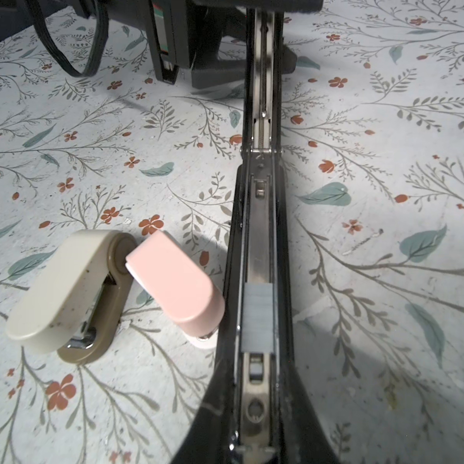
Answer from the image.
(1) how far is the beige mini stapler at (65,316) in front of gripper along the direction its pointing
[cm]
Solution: 2.5 cm
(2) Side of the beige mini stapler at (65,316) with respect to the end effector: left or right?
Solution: left
